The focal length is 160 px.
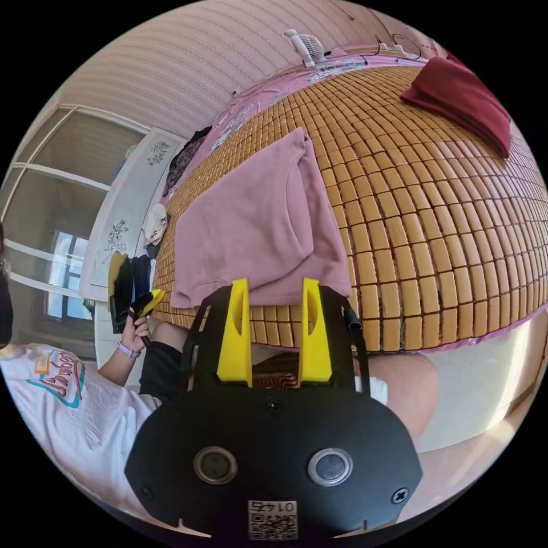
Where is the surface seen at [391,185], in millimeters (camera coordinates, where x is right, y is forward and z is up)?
(162, 164, 131)

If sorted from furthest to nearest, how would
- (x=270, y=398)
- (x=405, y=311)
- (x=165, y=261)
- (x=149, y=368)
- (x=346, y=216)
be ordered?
1. (x=165, y=261)
2. (x=149, y=368)
3. (x=346, y=216)
4. (x=405, y=311)
5. (x=270, y=398)

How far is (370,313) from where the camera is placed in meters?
0.17

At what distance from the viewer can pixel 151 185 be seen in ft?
3.33

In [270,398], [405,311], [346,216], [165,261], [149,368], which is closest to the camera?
[270,398]

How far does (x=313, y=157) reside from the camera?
8.95 inches

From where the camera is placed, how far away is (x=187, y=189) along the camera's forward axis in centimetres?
67.2

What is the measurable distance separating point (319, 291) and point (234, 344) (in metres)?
0.06

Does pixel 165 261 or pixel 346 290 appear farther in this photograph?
pixel 165 261

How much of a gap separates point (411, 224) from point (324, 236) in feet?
0.39

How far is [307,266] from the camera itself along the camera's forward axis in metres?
0.21

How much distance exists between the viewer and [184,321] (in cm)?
41.6

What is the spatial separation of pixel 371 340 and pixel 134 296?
0.99 meters

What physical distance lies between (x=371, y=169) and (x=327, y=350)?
0.851 ft

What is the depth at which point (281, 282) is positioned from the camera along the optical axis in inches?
9.16

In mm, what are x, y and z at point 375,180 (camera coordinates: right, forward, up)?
(145, 178, 143)

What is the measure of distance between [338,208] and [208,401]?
250mm

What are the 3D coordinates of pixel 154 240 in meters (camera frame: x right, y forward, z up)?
(-0.661, 0.717, 0.215)

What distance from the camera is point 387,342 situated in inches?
5.99

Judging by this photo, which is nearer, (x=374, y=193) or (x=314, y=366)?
(x=314, y=366)

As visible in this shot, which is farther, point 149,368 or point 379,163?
point 149,368

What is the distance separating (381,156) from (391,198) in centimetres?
8.4

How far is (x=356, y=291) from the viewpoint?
18.1cm
